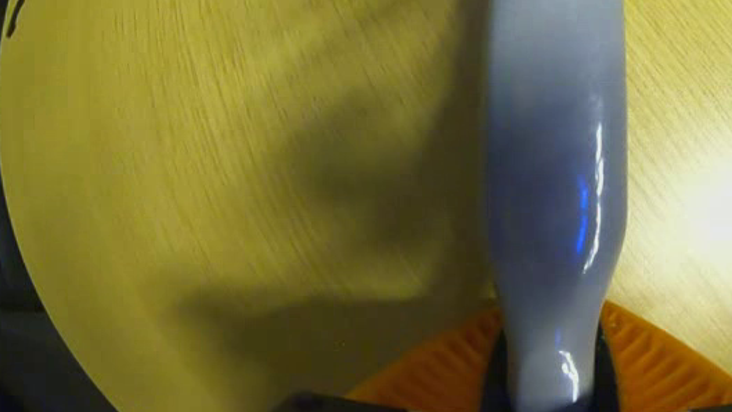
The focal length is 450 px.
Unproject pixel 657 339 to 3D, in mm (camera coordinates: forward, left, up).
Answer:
(92, -68, -44)

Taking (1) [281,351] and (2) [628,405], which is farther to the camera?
(1) [281,351]

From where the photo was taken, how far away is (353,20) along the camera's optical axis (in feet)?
0.504

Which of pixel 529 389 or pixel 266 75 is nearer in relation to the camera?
pixel 529 389

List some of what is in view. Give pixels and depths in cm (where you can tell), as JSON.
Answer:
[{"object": "desk", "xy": [224, 55], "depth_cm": 17.8}, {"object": "broom", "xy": [556, 97]}]

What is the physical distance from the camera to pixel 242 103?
0.576ft

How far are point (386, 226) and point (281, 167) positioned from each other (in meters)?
0.048

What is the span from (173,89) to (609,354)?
0.668ft

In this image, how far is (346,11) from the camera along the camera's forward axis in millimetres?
155

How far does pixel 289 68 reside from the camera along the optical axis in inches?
6.52

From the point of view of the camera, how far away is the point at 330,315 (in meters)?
0.171

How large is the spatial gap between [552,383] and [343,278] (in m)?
0.093

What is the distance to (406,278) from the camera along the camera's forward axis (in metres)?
0.157

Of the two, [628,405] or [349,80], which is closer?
[628,405]

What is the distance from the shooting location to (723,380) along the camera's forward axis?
68 mm

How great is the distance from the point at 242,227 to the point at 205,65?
0.258 feet

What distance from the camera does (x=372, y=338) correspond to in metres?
0.165

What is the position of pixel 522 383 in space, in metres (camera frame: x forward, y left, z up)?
(0.091, -0.030, -0.048)
